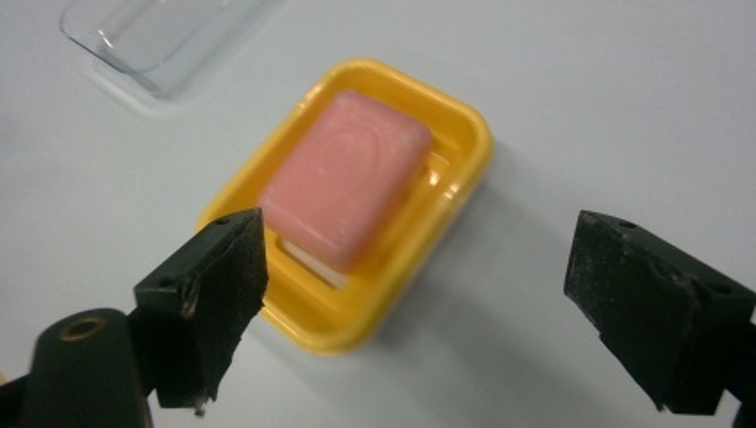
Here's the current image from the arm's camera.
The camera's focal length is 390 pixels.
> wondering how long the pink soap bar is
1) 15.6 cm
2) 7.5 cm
2) 7.5 cm
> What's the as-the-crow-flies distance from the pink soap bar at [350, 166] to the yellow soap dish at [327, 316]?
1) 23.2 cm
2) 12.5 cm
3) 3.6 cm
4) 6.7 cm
4) 6.7 cm
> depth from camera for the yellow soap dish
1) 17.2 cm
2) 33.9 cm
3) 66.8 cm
1) 17.2 cm
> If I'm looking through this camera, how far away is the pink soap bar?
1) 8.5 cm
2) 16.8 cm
2) 16.8 cm
